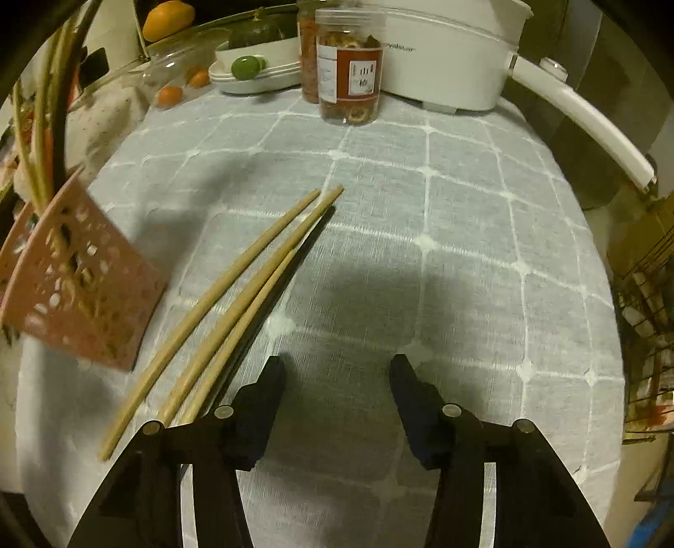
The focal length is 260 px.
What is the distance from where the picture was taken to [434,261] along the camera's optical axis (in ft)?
0.487

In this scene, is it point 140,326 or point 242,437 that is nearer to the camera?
point 242,437

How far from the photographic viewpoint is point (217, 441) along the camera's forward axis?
0.061 m

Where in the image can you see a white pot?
[442,55]

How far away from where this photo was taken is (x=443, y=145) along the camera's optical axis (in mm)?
195

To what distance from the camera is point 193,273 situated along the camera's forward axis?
144 millimetres

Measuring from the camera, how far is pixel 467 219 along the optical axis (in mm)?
162

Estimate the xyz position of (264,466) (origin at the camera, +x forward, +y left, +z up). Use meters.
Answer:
(0.103, 0.036, -0.082)

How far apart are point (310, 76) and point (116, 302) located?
0.874ft

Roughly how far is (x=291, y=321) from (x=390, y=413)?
0.068 metres

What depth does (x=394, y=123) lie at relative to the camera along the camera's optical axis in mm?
208

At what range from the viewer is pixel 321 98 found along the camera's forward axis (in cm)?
19.0

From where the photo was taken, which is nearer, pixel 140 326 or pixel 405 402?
pixel 405 402

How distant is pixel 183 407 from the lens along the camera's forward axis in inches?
4.39

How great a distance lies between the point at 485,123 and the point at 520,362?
27.1 centimetres

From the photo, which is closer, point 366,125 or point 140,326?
point 140,326

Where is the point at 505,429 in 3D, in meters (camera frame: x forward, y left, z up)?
(0.066, -0.056, -0.045)

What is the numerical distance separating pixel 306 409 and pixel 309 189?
140mm
